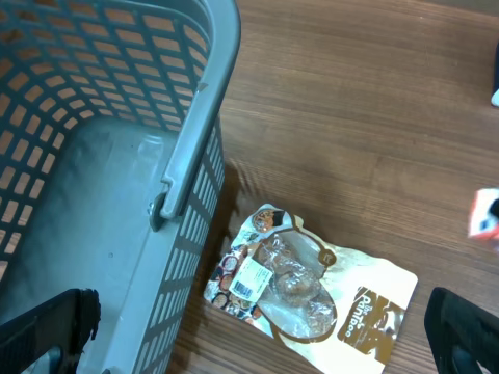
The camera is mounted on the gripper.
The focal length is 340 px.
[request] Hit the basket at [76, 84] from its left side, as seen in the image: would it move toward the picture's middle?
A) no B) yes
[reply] B
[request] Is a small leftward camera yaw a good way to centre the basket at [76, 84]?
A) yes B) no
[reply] A
